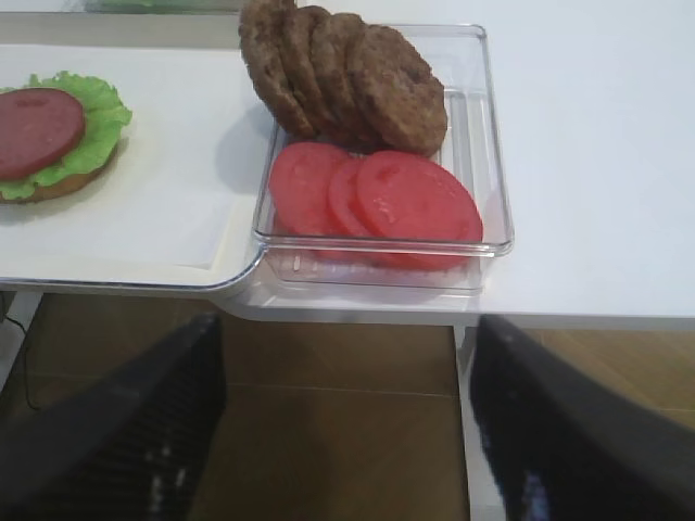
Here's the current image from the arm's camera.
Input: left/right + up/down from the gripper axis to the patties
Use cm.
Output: Getting the TCP in line with the patties takes 0 cm left and 4 cm up.
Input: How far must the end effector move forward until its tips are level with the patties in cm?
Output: Depth-wise, along the approach, the patties lie in front of the fingers by 23 cm.
